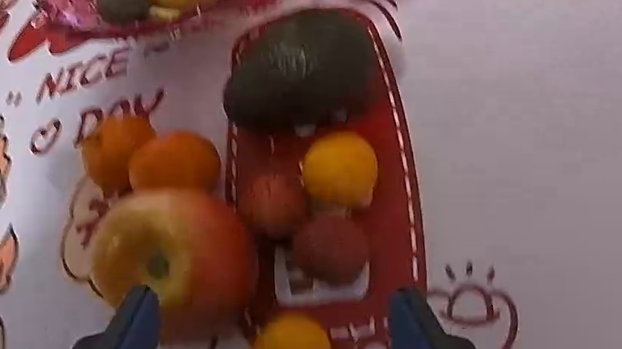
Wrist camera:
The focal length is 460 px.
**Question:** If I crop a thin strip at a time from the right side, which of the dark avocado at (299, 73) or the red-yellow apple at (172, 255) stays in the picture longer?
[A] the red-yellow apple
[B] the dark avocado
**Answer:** A

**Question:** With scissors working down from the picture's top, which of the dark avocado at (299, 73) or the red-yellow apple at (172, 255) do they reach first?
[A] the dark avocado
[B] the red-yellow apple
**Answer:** A

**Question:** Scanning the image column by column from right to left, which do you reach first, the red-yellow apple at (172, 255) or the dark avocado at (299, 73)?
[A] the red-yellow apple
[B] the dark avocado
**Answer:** B

